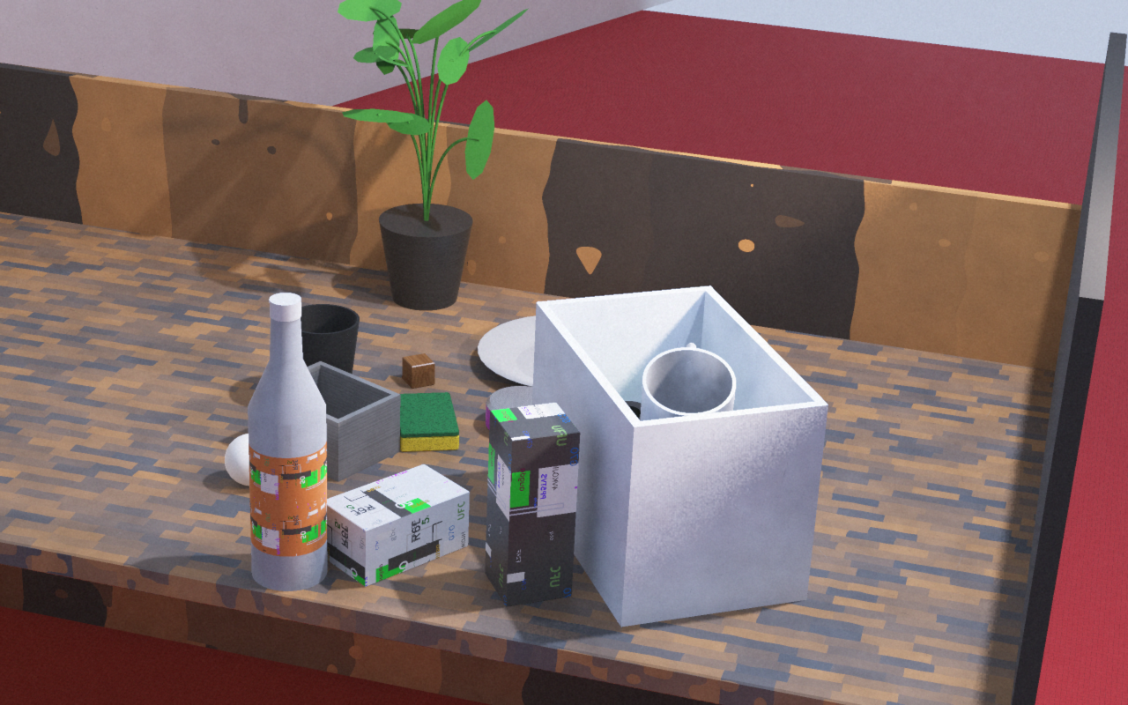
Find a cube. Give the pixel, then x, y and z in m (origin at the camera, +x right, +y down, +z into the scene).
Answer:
(418, 370), at (-0.176, 0.022, 2.419)

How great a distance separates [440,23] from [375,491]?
26.82 inches

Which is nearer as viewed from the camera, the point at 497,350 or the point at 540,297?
the point at 497,350

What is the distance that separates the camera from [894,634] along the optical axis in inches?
77.67

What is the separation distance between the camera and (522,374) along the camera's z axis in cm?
246.0

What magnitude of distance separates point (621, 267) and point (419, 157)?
1.013ft

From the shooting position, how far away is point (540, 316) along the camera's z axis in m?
2.119

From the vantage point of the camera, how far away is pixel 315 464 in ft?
6.411

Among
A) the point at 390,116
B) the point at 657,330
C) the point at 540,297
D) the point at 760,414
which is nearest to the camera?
the point at 760,414

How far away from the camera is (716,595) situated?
198.6cm

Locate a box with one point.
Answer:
(397, 524)

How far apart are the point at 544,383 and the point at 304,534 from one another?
0.317 m

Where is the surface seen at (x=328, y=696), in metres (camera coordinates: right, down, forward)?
(-0.354, 0.517, 3.007)

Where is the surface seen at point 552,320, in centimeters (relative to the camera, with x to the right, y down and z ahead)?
(-1.2, -3.4, 208.7)

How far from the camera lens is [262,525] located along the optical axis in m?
1.973

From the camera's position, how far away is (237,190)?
277.5 cm

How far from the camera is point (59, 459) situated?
2.225 metres

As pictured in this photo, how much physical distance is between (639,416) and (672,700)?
92.5 centimetres

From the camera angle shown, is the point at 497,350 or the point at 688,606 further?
the point at 497,350
